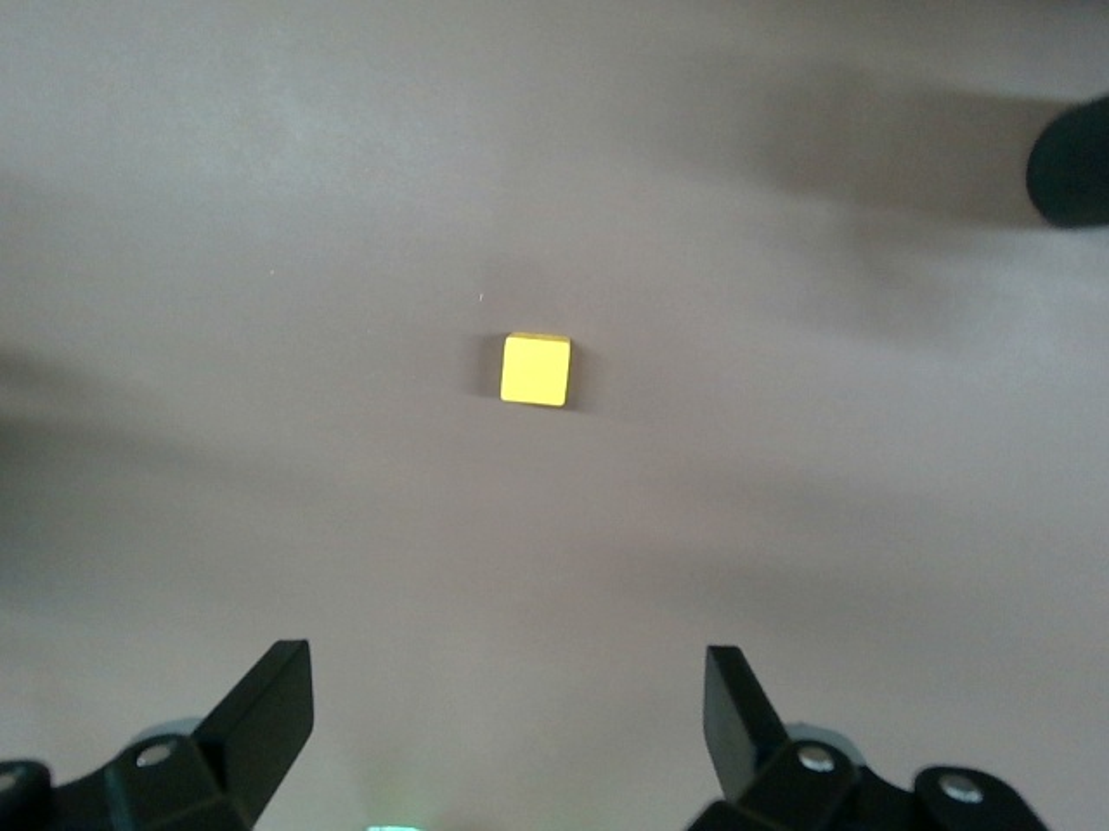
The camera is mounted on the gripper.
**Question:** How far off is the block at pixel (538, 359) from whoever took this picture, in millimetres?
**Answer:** 508

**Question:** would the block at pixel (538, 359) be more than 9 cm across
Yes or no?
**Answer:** No.

